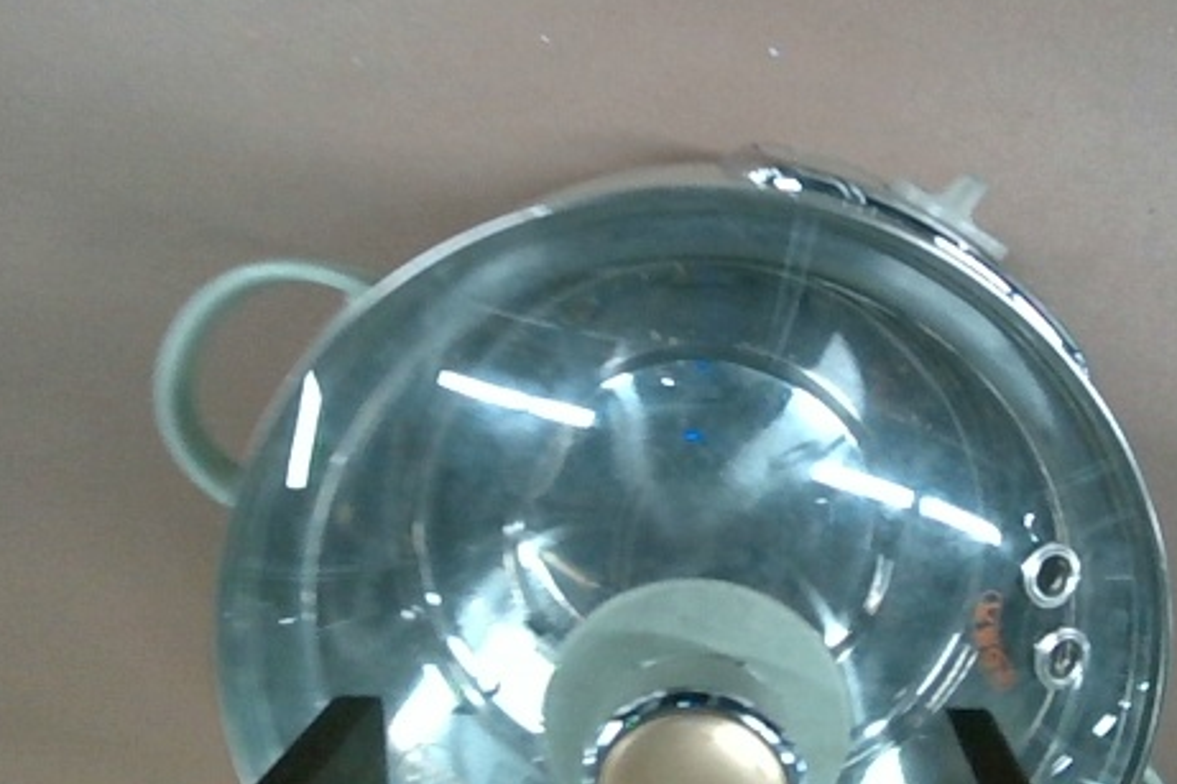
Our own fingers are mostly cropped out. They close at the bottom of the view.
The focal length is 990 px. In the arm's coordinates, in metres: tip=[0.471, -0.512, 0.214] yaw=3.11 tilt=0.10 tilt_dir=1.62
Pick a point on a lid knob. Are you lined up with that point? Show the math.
Lid knob: at (695, 782)
Where the gripper would land: (673, 654)
Offset right in the picture ~ 0.004 m
Offset up in the picture ~ -0.020 m
Picture right, in the arm's axes = (cos(yaw), sin(yaw)) = (cos(3.11), sin(3.11)) = (-1.000, 0.032)
Picture up, in the arm's axes = (-sin(yaw), cos(yaw)) = (-0.032, -1.000)
Move = offset right * picture right + offset up * picture up = 0.004 * (-1.000, 0.032) + (-0.020) * (-0.032, -1.000) = (-0.003, 0.020) m
New position = tip + move = (0.471, -0.512) + (-0.003, 0.020) = (0.468, -0.492) m
Distance to move = sqrt((-0.003)**2 + 0.020**2) = 0.02022 m
Lined up (within 0.02 m)? 0.02022 >= 0.02, so no
